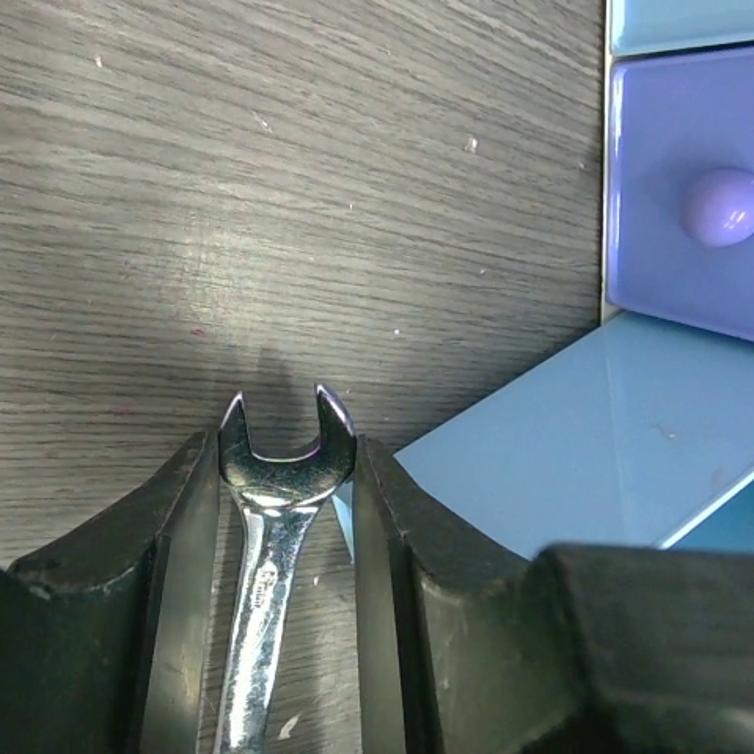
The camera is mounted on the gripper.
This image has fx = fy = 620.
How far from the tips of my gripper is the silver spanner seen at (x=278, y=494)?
0.011 m.
